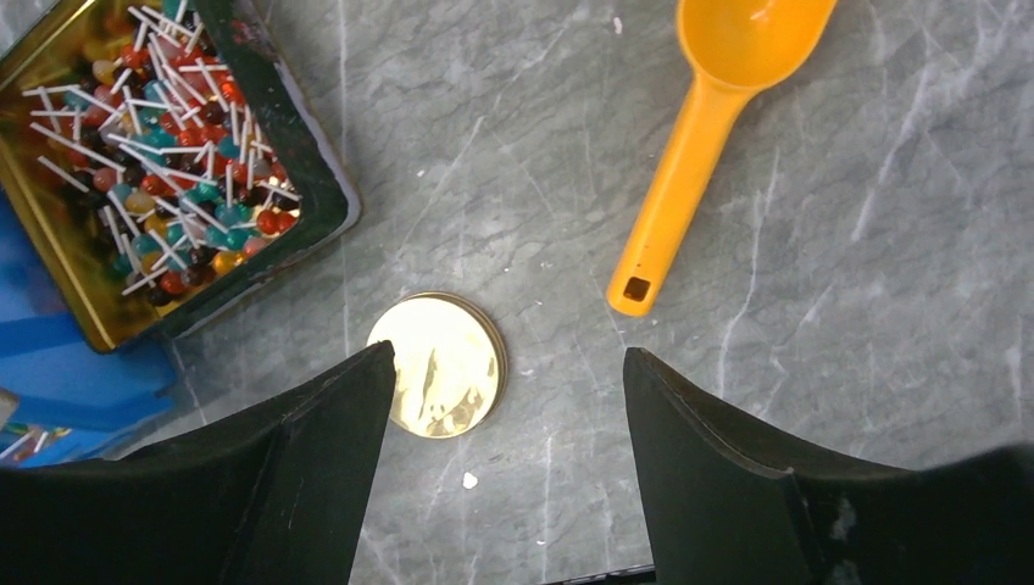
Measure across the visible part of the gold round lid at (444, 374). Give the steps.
Real span ~ 8.2 cm
Endpoints: (421, 294), (462, 432)
Span in the image = sqrt((462 - 421)**2 + (432 - 294)**2) = 144 px
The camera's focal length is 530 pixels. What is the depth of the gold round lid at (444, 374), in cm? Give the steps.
Distance = focal length * real span / span in the image = 530 * 8.2 / 144 = 30.2 cm
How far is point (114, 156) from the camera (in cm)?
32.6
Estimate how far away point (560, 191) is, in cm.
28.2
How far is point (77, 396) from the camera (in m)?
0.288
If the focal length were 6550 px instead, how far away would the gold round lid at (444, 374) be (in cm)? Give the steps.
Distance = focal length * real span / span in the image = 6550 * 8.2 / 144 = 373.0 cm
